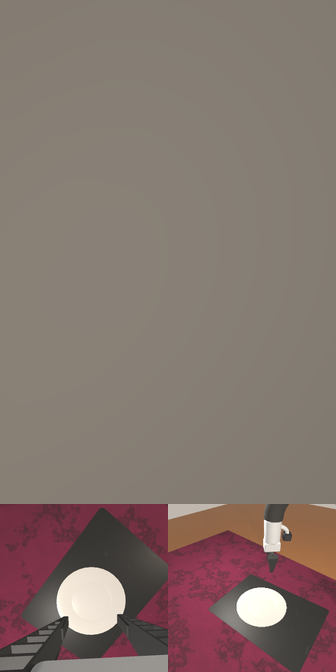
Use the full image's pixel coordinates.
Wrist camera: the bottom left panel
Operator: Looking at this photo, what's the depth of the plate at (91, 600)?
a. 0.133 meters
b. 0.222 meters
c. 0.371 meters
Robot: c.
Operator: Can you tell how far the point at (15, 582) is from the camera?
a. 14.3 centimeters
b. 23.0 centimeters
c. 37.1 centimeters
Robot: c.
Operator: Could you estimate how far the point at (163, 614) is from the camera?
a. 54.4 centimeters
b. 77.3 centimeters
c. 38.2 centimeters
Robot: c.
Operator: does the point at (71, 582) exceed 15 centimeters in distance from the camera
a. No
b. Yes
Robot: b.
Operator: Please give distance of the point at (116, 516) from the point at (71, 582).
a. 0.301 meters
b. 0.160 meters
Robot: a.
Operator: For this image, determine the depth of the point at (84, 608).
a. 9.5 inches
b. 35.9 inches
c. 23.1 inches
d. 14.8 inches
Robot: d.
